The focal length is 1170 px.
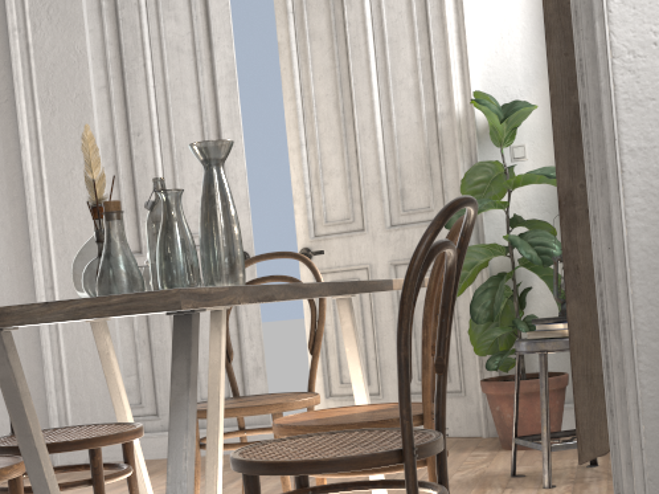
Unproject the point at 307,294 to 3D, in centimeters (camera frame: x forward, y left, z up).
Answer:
(221, 4, -9)

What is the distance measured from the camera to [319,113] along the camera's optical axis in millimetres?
6238

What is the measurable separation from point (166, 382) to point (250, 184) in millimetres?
42198

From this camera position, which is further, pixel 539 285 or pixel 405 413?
pixel 539 285

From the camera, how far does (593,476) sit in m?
4.28

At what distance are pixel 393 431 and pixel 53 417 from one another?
4.00 meters

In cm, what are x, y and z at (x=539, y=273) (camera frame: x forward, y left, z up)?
(529, -94, -12)

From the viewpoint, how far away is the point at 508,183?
523 centimetres

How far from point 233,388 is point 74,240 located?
2.57 meters

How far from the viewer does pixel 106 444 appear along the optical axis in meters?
2.99

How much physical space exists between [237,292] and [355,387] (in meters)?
1.58

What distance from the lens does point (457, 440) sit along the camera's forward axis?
18.5ft

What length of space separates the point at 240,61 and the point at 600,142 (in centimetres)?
4589

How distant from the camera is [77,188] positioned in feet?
20.3

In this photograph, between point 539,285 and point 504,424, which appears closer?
point 504,424

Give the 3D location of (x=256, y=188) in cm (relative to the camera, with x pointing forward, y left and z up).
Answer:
(4810, 299, 235)

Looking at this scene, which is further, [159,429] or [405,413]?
[159,429]

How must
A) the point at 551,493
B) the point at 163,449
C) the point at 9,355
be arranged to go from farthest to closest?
the point at 163,449
the point at 551,493
the point at 9,355

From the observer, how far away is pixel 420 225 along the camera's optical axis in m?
5.84

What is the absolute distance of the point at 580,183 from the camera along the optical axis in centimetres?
223

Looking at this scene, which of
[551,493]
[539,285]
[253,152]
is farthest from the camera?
[253,152]

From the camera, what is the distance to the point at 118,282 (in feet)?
7.89

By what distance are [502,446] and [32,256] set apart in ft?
8.77
